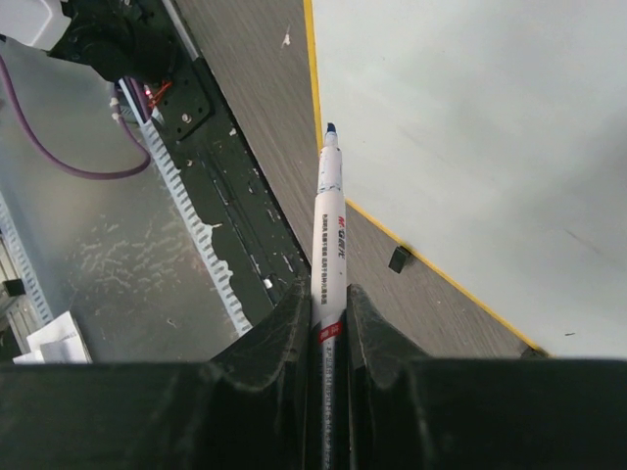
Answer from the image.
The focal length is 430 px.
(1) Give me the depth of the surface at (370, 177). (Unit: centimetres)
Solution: Roughly 35 cm.
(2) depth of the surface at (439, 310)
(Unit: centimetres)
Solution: Roughly 40 cm.
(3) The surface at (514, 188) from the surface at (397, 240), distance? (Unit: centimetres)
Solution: Roughly 17 cm.
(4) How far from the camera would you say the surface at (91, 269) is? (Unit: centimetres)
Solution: Roughly 64 cm.
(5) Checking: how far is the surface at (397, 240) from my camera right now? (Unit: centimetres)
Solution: Roughly 40 cm.
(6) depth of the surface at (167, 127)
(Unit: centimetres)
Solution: Roughly 54 cm.
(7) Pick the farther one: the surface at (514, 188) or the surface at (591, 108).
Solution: The surface at (514, 188).
